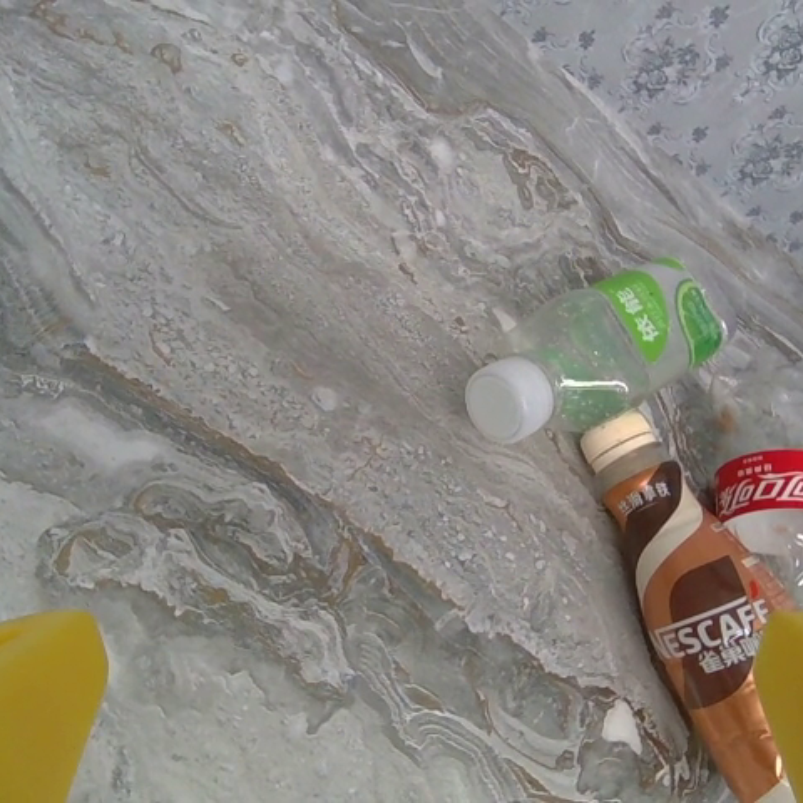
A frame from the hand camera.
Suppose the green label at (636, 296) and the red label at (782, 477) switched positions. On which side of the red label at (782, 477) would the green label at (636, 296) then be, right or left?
Right.
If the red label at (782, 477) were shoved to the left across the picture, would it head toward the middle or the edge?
The middle.
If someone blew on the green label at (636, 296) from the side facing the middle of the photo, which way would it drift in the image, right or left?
Right.
